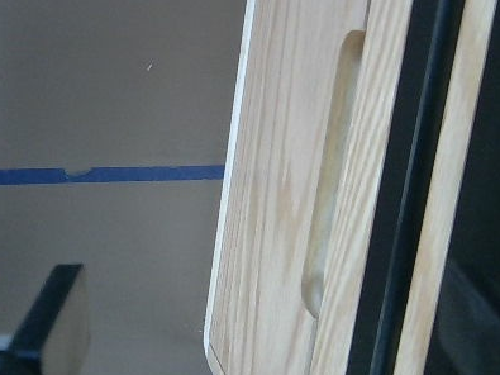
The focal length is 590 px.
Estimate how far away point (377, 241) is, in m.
0.155
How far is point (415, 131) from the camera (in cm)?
14.0
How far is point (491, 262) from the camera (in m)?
0.145
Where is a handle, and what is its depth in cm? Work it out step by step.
Position in the image: (346, 79)
Edge pixels: (308, 309), (354, 31)
Apparent size = √((354 - 308)² + (309 - 31)²) = 282 px
Actual size ≈ 12.5 cm
Distance from the camera = focal length × actual size / apparent size = 590 × 12.5 / 282 = 26.2 cm
